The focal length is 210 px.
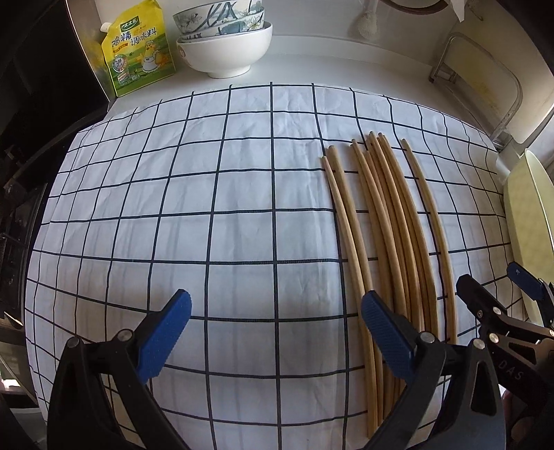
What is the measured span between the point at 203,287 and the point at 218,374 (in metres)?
0.062

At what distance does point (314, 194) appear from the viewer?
0.535ft

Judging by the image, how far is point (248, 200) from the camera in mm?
161

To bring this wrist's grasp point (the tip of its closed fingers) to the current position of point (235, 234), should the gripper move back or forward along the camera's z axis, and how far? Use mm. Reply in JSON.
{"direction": "forward", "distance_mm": 20}

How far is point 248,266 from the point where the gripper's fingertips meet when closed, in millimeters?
25

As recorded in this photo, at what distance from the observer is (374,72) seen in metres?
0.271

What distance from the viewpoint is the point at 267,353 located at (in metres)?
0.120

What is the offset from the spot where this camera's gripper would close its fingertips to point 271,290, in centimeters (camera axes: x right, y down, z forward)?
(-0.3, 0.4, 0.6)

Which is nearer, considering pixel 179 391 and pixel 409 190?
pixel 179 391

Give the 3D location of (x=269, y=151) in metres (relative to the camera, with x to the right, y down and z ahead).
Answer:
(-0.006, -0.072, 0.180)

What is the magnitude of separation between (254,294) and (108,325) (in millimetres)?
128

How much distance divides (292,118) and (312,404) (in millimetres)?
248

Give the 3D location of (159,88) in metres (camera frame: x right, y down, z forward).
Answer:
(-0.191, -0.234, 0.249)

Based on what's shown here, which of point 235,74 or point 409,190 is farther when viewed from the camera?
point 235,74

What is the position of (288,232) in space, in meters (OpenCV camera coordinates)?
(0.009, 0.000, 0.151)

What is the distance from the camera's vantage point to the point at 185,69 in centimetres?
27.0

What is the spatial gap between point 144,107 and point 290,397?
0.345 metres

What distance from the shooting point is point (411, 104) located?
0.634ft

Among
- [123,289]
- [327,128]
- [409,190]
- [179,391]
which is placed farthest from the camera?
[327,128]

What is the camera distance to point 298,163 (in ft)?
0.575

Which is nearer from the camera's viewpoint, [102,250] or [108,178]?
[102,250]

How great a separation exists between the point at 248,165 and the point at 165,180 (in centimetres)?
7.8

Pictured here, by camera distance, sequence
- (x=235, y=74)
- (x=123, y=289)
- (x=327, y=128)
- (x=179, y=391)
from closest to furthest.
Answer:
(x=179, y=391) → (x=123, y=289) → (x=327, y=128) → (x=235, y=74)

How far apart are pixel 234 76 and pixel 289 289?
29.6cm

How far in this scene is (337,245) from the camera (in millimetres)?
148

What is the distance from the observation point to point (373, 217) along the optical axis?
0.155 m

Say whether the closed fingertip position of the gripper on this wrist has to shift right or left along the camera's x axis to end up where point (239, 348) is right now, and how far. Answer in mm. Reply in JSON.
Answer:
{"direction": "left", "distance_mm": 23}
